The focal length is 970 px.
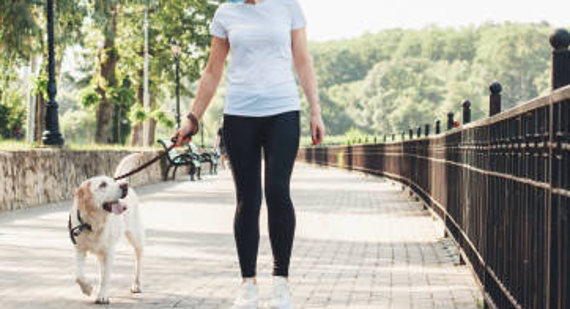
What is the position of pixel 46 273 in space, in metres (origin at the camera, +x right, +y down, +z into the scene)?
(-1.93, 0.96, 7.94)

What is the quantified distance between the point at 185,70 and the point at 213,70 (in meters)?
45.5

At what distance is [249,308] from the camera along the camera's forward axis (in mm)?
5922

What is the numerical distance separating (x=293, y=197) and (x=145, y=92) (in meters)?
27.0

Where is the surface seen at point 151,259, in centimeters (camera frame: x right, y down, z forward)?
(-122, 96, 895)

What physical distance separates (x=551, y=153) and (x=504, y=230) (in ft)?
5.07

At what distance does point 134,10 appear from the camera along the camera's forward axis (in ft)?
150

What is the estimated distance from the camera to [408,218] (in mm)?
13869

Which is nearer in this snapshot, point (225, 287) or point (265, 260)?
point (225, 287)

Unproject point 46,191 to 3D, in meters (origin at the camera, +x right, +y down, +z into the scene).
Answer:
(-4.13, 0.64, 17.00)

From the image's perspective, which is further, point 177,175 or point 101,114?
point 101,114

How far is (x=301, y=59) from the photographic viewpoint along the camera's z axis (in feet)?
19.7

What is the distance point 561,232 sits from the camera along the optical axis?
3634 mm

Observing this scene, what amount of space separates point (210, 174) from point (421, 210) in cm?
2183

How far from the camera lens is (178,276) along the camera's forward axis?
25.5ft

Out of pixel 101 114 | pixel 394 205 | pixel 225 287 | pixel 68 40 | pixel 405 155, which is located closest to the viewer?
pixel 225 287

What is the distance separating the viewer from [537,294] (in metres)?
4.18

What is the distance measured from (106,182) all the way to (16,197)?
9676mm

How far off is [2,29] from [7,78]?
263 inches

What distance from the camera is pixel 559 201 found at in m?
3.71

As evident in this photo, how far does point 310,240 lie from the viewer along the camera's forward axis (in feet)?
35.4

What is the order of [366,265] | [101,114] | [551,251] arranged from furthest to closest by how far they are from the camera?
[101,114]
[366,265]
[551,251]

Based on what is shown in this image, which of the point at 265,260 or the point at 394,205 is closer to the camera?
the point at 265,260
